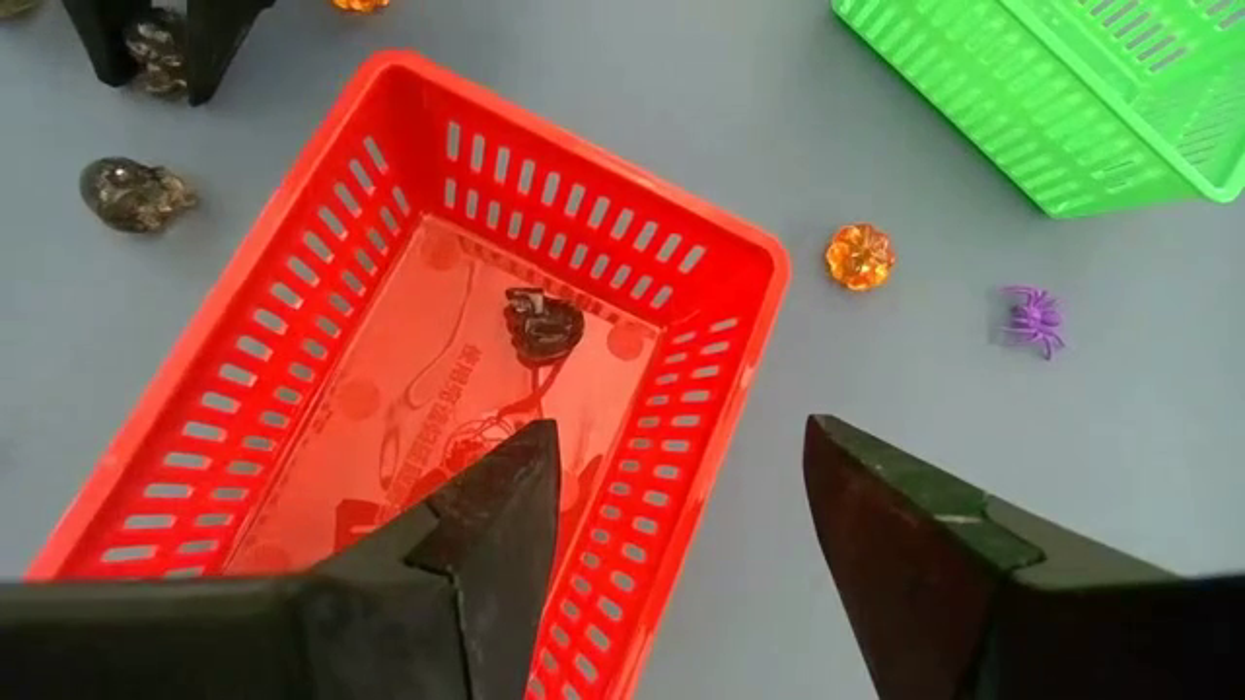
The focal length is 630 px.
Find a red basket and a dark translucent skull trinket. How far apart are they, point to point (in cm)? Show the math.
Red basket: at (343, 382), depth ≈ 18.2 cm
Dark translucent skull trinket: at (137, 195), depth ≈ 17.1 cm
Offset across the image ≈ 7.4 cm
Depth offset = 18.2 - 17.1 = 1.1 cm
Straight-line distance = sqrt(offset across the image^2 + depth offset^2) = sqrt(7.4^2 + 1.1^2) = 7.5 cm
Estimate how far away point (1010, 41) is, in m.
0.203
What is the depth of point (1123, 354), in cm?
24.8
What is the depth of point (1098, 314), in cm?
24.9
